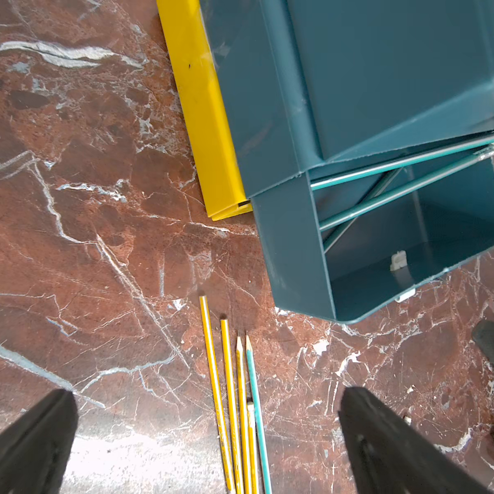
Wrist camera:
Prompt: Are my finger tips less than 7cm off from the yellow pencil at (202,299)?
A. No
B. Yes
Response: A

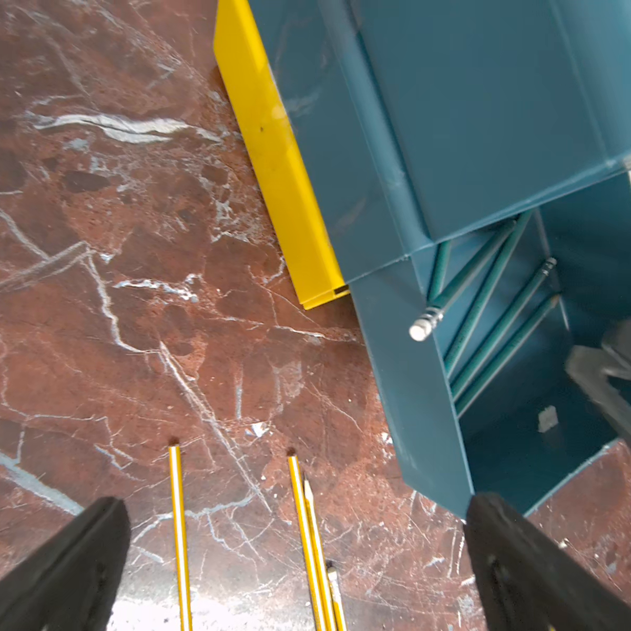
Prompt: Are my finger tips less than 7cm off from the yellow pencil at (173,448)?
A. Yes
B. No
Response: B

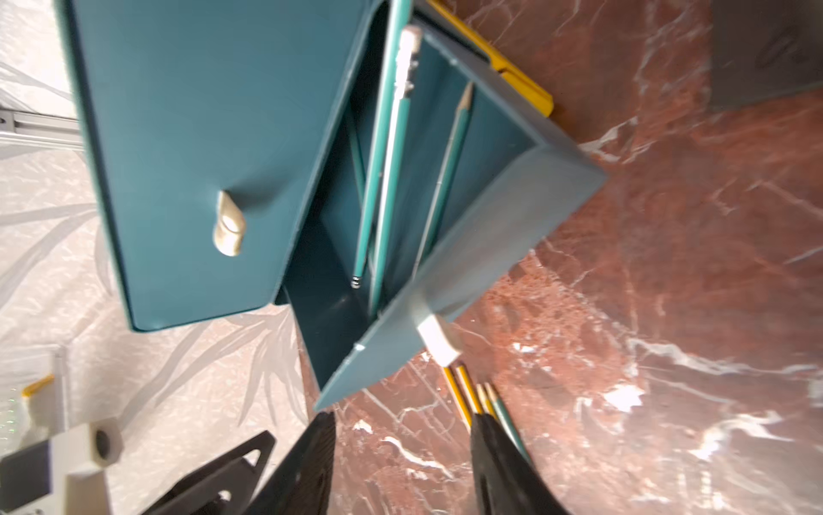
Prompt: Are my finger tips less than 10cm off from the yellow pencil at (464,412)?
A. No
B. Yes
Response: A

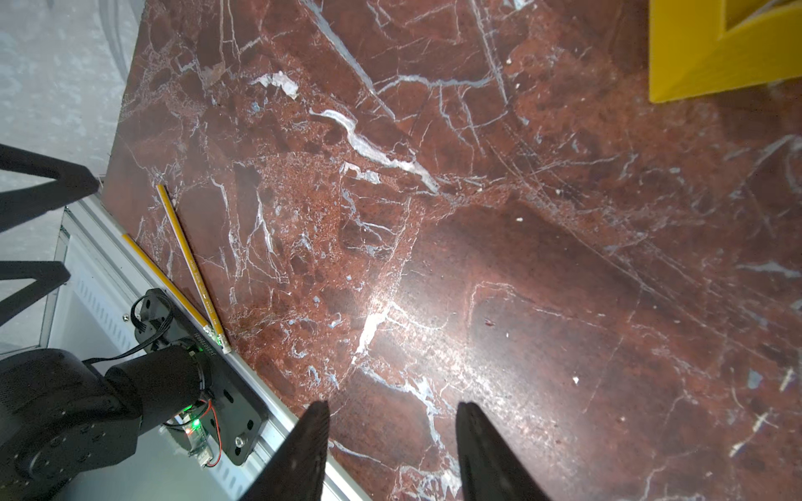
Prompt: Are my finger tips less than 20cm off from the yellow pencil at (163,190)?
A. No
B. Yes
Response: A

